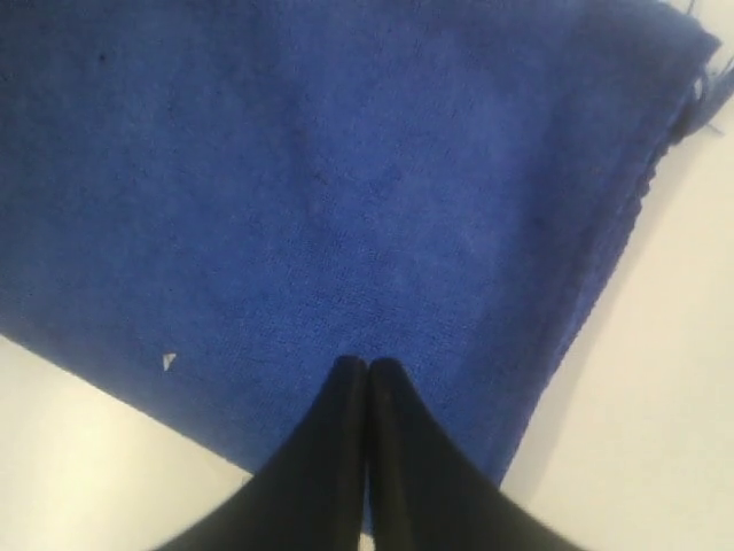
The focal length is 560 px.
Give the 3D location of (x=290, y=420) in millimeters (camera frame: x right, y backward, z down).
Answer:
(-23, -175, 52)

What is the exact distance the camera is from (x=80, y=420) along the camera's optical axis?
201mm

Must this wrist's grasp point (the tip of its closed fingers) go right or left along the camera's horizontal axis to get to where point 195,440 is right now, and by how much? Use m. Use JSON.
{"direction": "left", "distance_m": 0.054}

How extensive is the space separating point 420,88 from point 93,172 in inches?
4.14

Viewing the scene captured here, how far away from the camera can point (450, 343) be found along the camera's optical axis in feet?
0.536

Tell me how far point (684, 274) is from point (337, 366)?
10.8 cm

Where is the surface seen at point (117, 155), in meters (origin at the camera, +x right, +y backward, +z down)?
(-0.077, -0.178, -0.030)

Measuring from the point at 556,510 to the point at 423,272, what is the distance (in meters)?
0.084

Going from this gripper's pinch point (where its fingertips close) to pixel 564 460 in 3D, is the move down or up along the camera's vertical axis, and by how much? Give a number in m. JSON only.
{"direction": "down", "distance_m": 0.031}

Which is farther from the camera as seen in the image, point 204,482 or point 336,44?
point 204,482

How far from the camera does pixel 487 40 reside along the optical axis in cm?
14.9

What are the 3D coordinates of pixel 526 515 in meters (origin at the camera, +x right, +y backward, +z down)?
(0.019, -0.067, 0.031)

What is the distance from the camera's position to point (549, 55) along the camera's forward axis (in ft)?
0.481

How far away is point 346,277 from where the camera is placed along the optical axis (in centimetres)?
17.0

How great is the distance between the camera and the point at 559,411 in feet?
0.559

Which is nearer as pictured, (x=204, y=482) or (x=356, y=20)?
(x=356, y=20)

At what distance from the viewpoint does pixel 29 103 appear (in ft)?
0.590

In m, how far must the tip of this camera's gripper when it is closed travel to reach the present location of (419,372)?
0.049

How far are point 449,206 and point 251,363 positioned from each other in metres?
0.079

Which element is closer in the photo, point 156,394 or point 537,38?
point 537,38

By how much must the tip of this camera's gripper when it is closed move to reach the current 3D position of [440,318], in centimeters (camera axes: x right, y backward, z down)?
(2.2, -4.3, -1.2)

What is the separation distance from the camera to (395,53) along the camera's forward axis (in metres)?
0.157

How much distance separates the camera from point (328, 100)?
6.45 inches

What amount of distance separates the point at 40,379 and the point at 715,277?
220mm

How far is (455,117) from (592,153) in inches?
1.45
